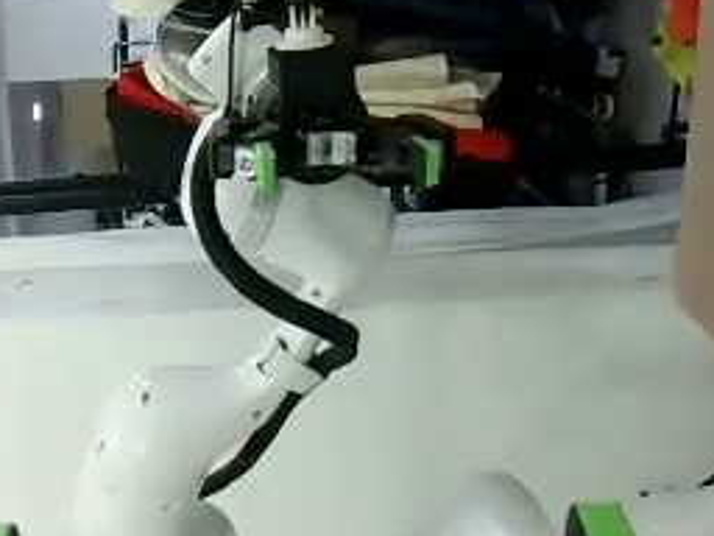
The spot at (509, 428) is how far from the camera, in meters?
2.19
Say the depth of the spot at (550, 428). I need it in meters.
2.21
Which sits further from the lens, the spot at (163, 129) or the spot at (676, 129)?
spot at (676, 129)
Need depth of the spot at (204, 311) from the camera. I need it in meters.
1.93
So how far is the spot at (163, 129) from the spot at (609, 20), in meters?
1.61
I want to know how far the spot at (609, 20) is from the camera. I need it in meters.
3.10
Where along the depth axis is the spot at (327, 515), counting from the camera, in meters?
2.17
